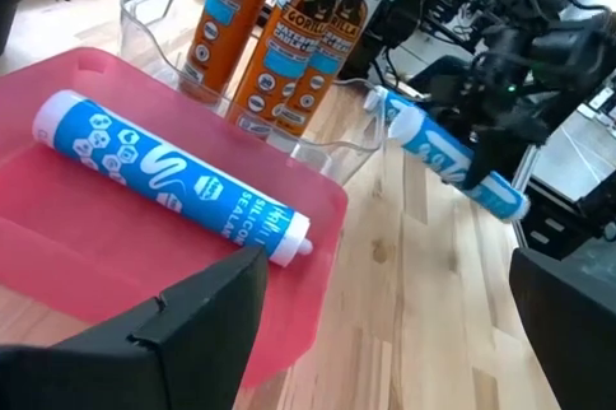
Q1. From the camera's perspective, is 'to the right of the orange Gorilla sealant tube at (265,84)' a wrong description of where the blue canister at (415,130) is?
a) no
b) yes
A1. a

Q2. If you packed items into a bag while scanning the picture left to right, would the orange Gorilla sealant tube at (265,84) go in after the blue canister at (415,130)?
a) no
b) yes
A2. a

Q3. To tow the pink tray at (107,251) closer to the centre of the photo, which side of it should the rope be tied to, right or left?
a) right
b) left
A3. a

